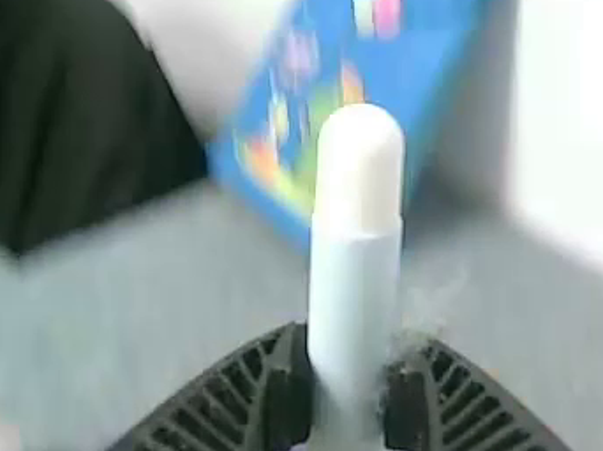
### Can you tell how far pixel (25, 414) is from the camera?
51.3cm

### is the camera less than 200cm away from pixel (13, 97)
Yes

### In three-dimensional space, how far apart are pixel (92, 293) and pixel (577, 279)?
35.1cm

